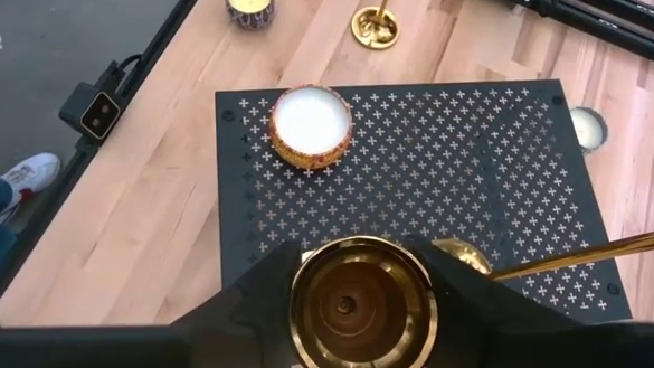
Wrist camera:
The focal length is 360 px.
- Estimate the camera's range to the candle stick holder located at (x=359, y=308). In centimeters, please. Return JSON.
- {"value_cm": 8.8}
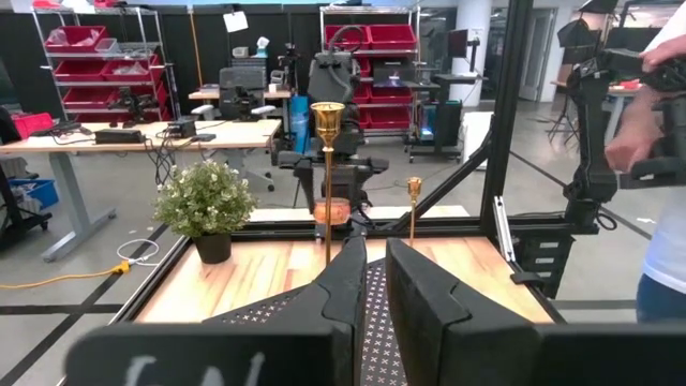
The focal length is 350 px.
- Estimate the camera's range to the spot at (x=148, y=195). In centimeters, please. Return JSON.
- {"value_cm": 336.4}
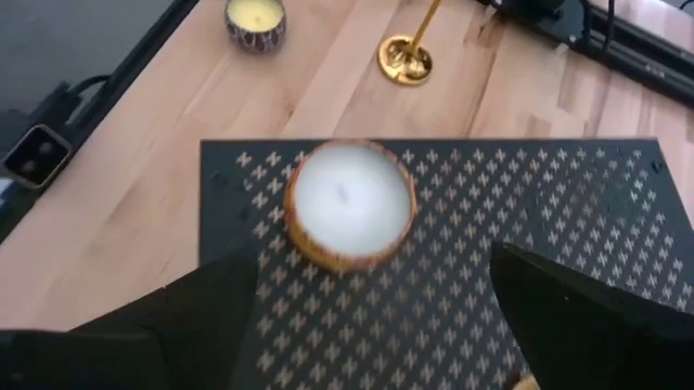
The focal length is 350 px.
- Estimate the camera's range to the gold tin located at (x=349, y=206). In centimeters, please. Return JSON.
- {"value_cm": 16.2}
